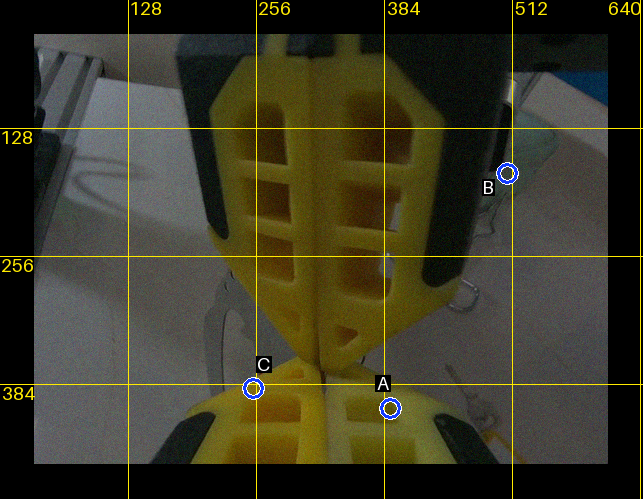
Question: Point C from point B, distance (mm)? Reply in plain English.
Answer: They're about 457 millimetres apart.

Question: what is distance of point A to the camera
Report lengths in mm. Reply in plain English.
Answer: Its depth is about 71 millimetres.

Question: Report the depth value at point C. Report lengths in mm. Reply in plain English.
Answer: It's 73 millimetres away.

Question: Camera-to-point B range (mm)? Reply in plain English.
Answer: I'd say 436 millimetres.

